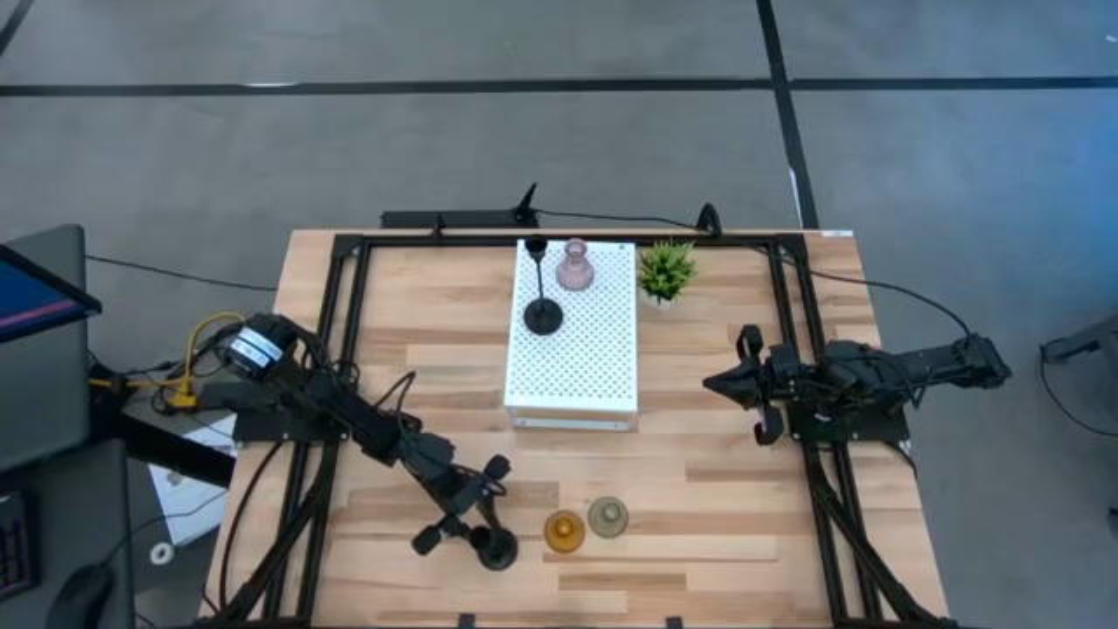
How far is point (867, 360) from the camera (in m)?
0.789
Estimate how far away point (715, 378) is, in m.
0.873
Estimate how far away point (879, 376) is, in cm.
85.6
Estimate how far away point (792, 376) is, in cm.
79.5
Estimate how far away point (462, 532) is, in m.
0.811
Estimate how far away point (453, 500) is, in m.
0.770
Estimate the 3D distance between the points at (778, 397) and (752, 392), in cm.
4.8
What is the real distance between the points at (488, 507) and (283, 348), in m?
0.367
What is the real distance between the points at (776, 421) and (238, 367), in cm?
72.2
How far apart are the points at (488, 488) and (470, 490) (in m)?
0.073
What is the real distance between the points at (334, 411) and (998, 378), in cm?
102.4
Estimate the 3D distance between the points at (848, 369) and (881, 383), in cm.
11.6
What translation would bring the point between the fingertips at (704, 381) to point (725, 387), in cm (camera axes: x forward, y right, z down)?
-1.1, 3.0, 0.7
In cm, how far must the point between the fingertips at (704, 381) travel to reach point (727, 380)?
3.5
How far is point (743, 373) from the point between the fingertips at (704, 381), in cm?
6.0
